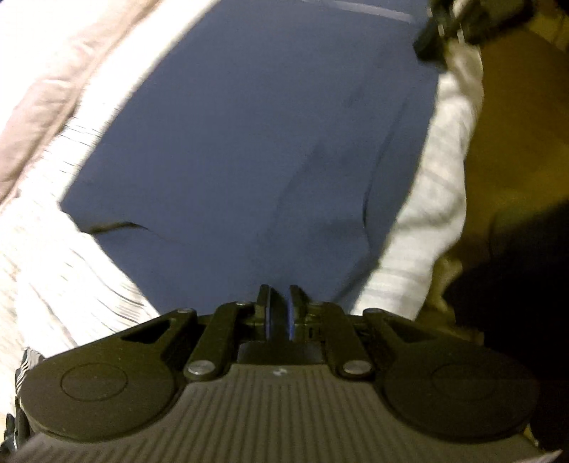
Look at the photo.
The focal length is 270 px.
- Tell me how far into the scene the spot at x=123, y=83 sits, measured from the camera.
- approximately 281 millimeters
- Tell me how far into the scene the spot at x=360, y=80 sits, measured from the camera.
- approximately 191 millimeters
- Tell me how far into the scene the spot at x=333, y=60 sits, measured from the camera.
- approximately 201 millimeters
- Tell me how far into the scene the spot at x=199, y=81 sits, measured from the camera.
- approximately 238 millimeters
- Tell me how far into the scene the spot at x=133, y=152 sits, measured from the camera.
- approximately 236 millimeters
